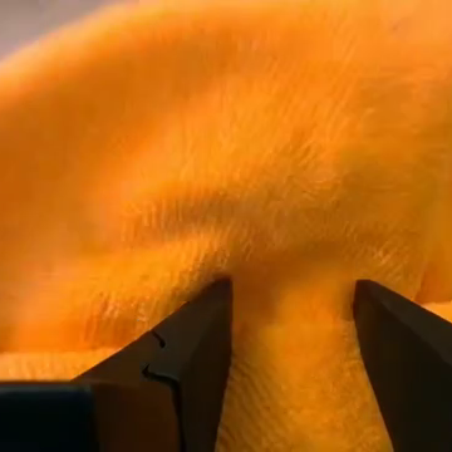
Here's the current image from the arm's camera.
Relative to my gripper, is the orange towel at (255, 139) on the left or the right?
Left for the orange towel at (255, 139).
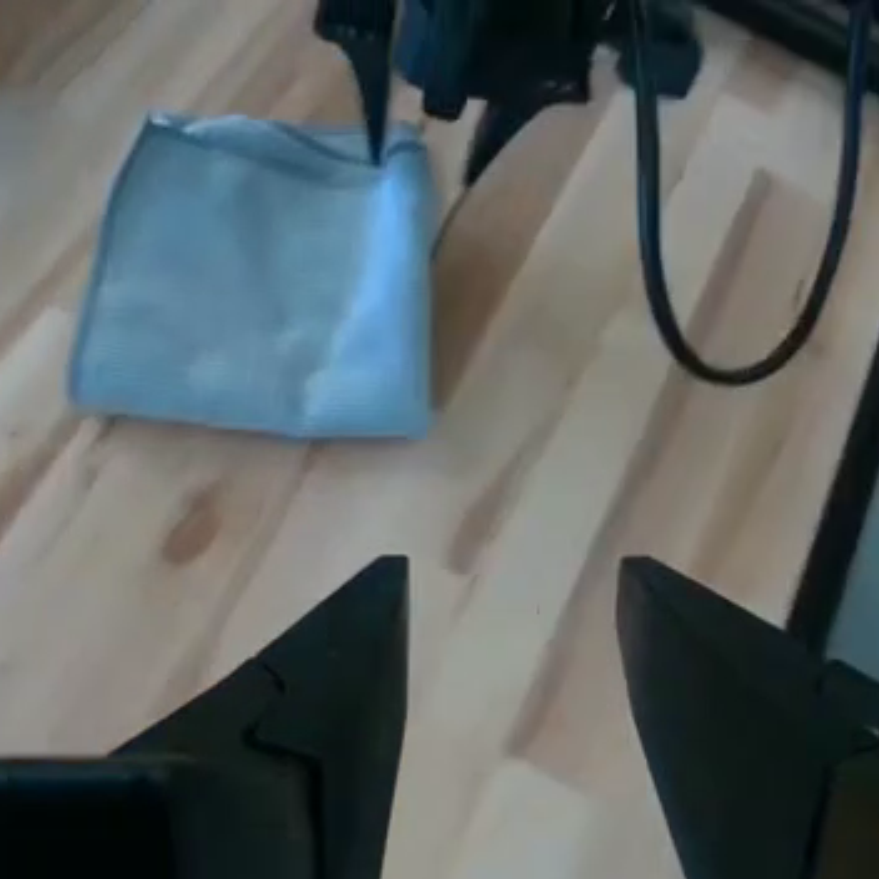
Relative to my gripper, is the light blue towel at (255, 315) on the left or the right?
Left for the light blue towel at (255, 315).
